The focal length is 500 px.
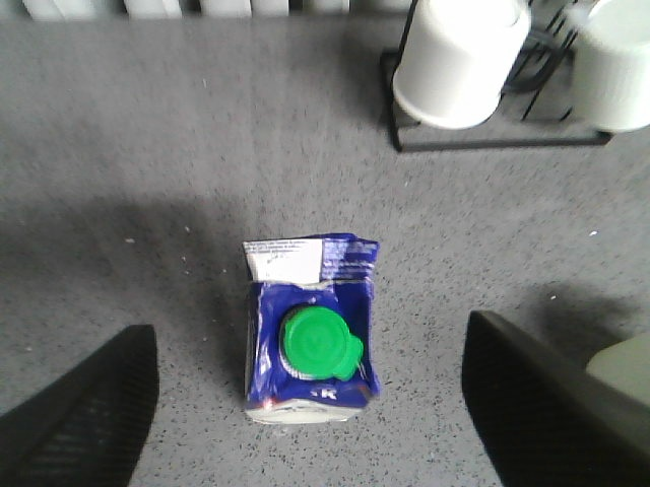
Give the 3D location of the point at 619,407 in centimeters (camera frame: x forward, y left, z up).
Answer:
(6.9, -4.1, -2.6)

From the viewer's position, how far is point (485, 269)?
472 millimetres

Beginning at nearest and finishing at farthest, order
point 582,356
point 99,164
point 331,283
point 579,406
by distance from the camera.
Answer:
point 579,406 < point 331,283 < point 582,356 < point 99,164

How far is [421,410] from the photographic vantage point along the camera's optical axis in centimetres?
41.2

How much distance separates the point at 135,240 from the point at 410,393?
27.8cm

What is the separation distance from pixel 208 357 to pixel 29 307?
0.518ft

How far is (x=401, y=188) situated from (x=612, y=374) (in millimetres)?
240

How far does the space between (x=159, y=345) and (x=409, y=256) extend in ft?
0.77

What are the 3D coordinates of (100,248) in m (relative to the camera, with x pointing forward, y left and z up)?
(0.453, 0.204, -0.024)

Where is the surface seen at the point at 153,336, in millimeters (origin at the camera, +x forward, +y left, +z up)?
(103, 35, -24)

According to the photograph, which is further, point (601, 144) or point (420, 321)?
point (601, 144)

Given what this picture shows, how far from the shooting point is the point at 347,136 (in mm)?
527

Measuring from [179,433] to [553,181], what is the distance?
1.405 feet

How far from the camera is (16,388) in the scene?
39.7 cm

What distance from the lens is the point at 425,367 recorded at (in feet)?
1.40

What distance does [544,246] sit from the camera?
0.49 m

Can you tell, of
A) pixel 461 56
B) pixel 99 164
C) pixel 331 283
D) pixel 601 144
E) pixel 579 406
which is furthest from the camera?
pixel 601 144

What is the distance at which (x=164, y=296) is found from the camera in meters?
0.44

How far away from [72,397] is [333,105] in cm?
49.5

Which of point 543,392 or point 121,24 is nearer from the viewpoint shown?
point 543,392

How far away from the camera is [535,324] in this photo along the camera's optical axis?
452 mm

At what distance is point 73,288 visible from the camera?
1.424ft
